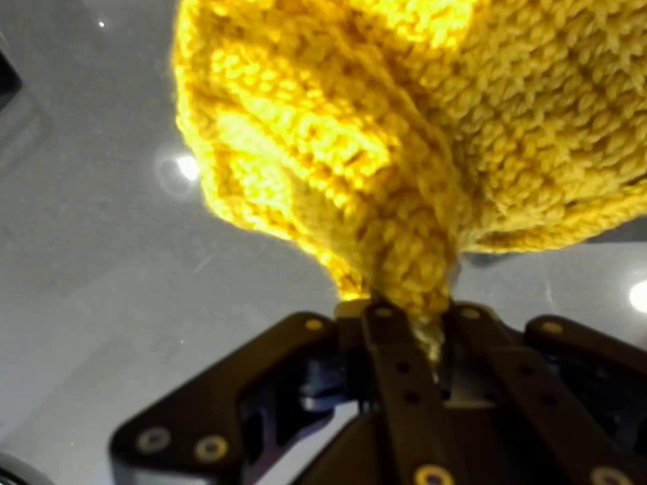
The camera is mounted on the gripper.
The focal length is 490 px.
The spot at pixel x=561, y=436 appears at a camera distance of 8cm.
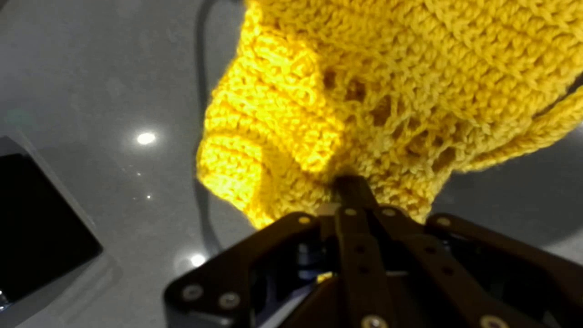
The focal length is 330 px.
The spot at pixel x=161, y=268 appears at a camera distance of 26cm.
